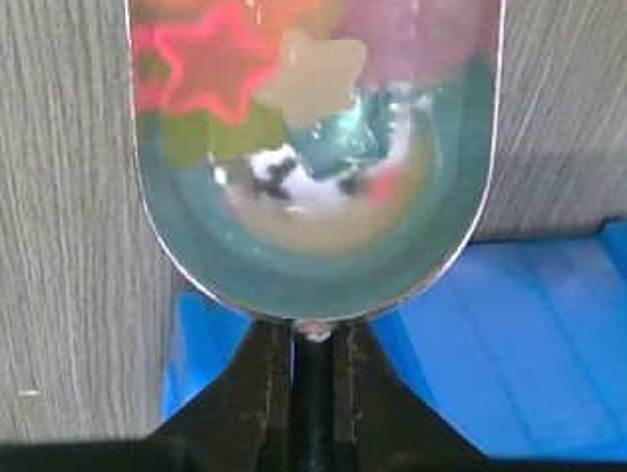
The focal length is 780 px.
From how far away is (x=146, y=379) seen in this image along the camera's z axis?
0.347m

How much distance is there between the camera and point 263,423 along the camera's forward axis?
0.290ft

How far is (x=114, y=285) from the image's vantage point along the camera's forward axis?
294 millimetres

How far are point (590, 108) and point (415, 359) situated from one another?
0.115 m

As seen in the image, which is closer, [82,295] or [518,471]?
[518,471]

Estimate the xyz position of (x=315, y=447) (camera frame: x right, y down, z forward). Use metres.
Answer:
(0.000, 0.029, 0.108)

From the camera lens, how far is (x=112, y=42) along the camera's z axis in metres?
0.218

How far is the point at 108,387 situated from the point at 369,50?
267 mm

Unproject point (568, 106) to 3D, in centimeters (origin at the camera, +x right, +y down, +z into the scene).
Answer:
(9.4, -4.8, 28.5)

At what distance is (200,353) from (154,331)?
7.1cm

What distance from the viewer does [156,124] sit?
0.385 ft

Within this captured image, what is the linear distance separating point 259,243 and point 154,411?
0.893 feet

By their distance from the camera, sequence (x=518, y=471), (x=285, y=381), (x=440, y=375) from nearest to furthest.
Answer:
(x=518, y=471)
(x=285, y=381)
(x=440, y=375)

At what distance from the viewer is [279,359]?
0.112 metres

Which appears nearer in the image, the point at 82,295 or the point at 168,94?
the point at 168,94

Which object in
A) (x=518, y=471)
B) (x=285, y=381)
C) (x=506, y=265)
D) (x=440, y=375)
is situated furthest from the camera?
(x=506, y=265)

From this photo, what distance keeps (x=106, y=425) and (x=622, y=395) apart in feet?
0.750

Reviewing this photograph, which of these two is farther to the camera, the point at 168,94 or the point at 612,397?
the point at 612,397

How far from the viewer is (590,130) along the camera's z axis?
11.75 inches

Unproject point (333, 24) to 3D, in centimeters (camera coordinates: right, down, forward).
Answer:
(0.3, -3.1, 11.4)

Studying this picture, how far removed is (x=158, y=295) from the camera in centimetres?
30.6

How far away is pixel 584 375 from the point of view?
288 millimetres

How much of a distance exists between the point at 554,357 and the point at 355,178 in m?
0.201
